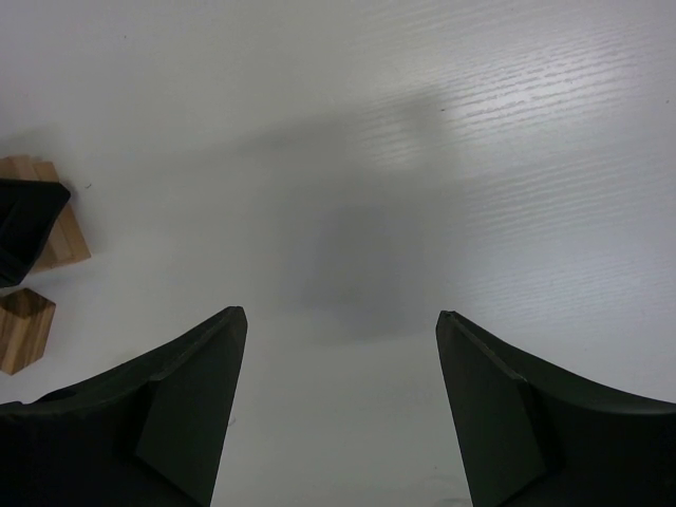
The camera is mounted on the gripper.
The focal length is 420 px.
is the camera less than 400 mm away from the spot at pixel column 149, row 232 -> yes
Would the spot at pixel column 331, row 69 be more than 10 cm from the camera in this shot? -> yes
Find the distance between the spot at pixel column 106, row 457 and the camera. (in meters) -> 0.063 m
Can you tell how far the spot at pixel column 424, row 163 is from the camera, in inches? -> 9.9 in
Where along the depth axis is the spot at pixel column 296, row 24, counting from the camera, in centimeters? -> 24.1 cm
